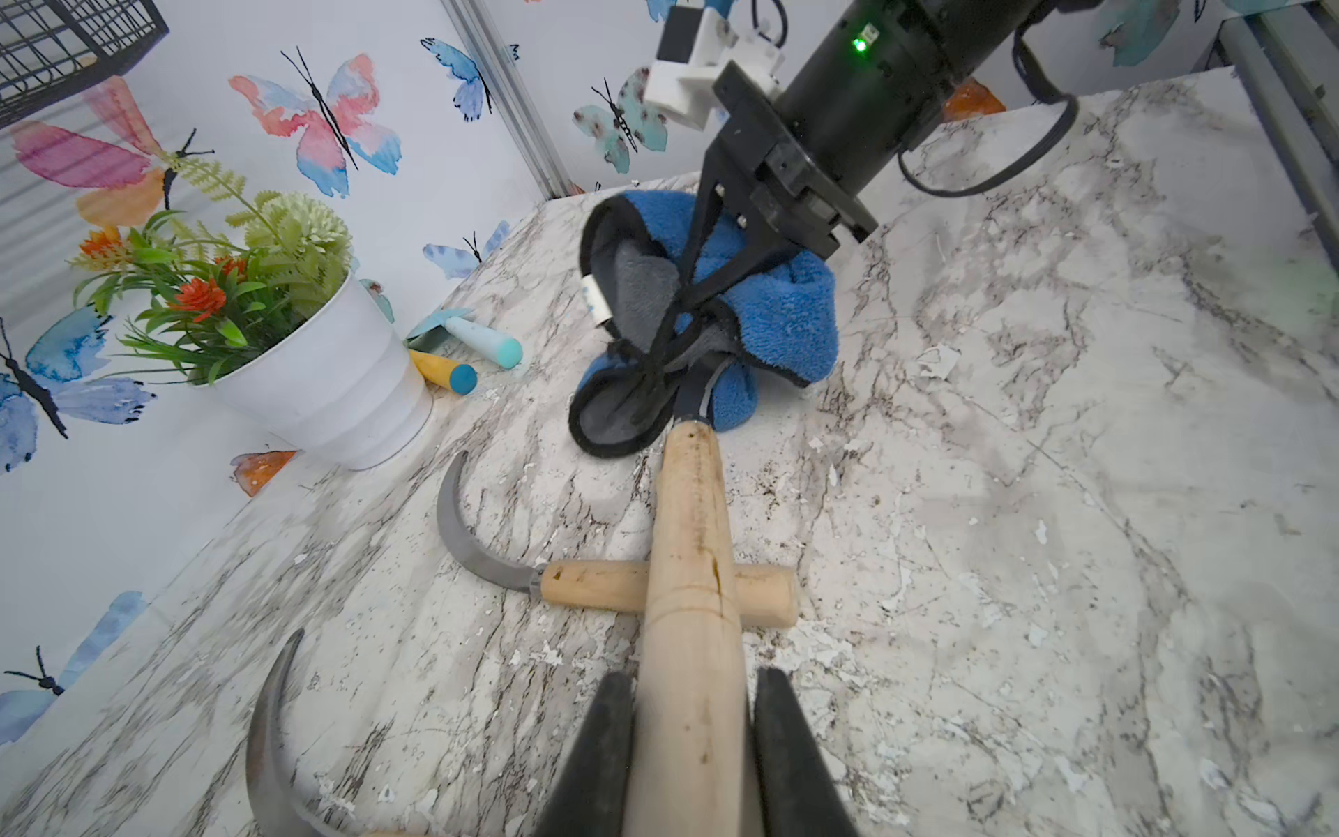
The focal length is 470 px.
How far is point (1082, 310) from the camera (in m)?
0.249
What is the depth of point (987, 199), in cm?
33.4
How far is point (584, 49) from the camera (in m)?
0.567
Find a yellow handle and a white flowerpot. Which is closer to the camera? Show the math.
Yellow handle: at (607, 585), depth ≈ 22.4 cm
White flowerpot: at (332, 390), depth ≈ 33.6 cm
Comparison: 22.4 < 33.6
Answer: yellow handle
